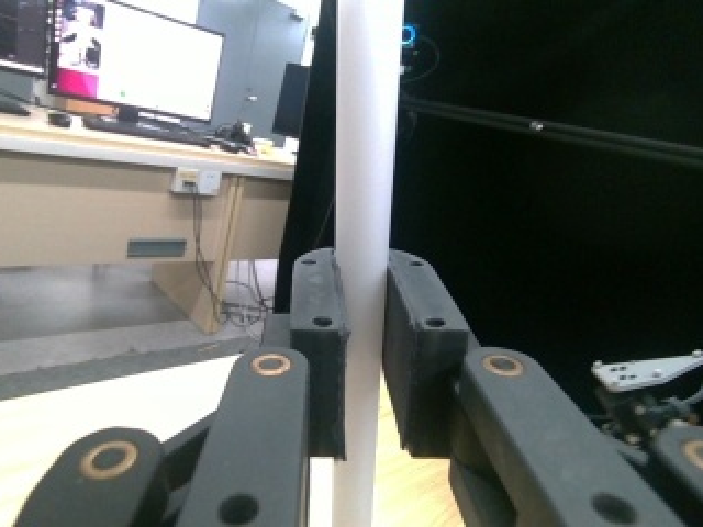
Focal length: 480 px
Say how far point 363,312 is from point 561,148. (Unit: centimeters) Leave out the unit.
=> 131.0
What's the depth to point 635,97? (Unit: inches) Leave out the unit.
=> 44.7
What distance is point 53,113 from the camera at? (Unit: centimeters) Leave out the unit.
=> 140.9
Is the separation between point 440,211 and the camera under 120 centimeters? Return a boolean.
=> False
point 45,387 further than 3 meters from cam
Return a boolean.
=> False
